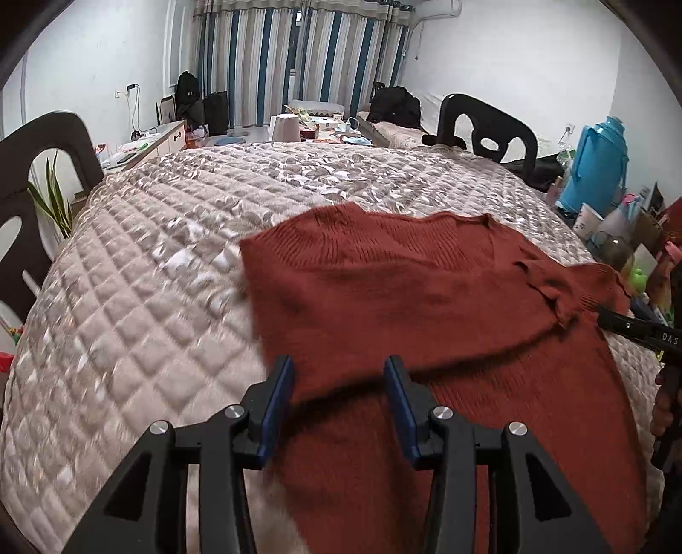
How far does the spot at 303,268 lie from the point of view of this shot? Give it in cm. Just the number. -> 17.4
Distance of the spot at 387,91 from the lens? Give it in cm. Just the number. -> 228.0
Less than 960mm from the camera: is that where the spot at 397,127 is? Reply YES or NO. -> NO
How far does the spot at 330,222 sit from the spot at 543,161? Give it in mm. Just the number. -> 1376
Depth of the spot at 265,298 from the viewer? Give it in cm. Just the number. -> 15.2
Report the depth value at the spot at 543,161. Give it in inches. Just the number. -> 34.8
